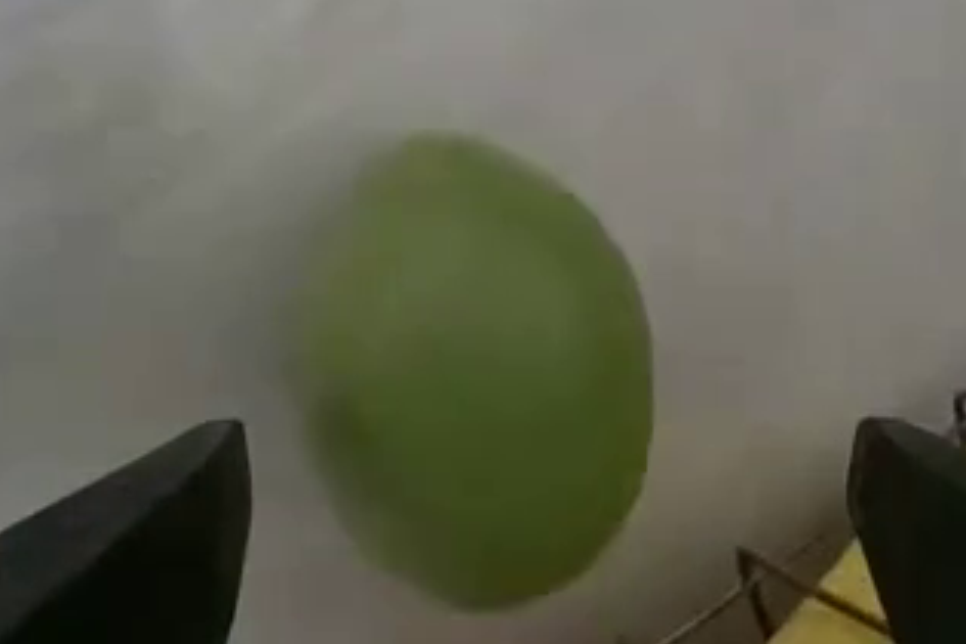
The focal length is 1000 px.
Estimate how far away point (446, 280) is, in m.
0.128
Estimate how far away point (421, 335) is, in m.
0.127
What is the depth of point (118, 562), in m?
0.075
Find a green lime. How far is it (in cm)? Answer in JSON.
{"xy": [476, 366], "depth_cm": 12.7}
